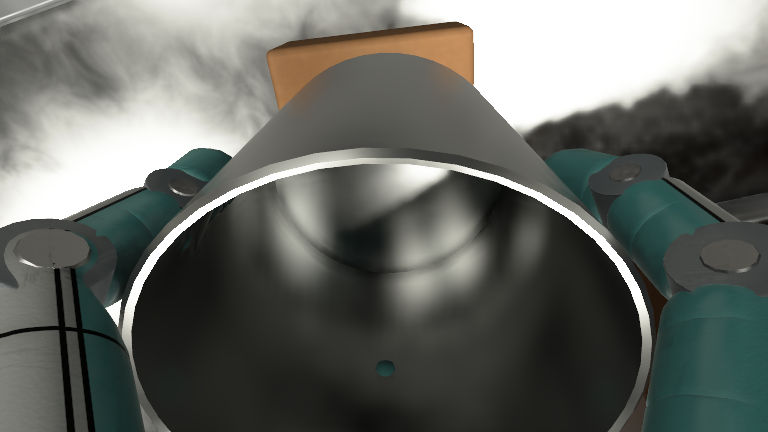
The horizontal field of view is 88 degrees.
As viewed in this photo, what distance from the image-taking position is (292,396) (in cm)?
13.2

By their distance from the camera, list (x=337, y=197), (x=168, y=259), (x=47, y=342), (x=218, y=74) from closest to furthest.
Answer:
1. (x=47, y=342)
2. (x=168, y=259)
3. (x=337, y=197)
4. (x=218, y=74)

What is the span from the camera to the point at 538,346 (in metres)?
0.124

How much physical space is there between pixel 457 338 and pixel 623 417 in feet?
0.244

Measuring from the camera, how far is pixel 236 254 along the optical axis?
0.138 meters

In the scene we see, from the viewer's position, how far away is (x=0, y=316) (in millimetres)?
55

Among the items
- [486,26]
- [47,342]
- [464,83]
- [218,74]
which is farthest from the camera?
[218,74]

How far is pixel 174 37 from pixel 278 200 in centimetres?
27.5

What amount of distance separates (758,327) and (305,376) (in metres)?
0.125

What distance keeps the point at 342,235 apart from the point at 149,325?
0.384 ft

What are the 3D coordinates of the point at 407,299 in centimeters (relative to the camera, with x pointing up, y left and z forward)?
(-4.0, -1.1, 18.9)

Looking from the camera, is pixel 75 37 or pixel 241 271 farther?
pixel 75 37

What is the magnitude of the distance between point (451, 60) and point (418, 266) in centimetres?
17.6

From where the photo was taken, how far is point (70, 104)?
0.395 meters

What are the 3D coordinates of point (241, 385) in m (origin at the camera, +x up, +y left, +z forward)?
(-0.052, 0.043, 0.121)

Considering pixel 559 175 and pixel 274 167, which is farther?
pixel 559 175

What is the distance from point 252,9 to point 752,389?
0.398 metres

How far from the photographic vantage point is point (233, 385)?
0.387 ft

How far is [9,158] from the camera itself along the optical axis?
425mm

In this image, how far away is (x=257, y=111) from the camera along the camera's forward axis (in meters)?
0.395

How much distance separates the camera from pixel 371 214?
0.192m

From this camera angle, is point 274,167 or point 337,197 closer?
point 274,167

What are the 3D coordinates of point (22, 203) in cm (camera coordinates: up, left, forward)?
(1.4, 41.1, 45.2)
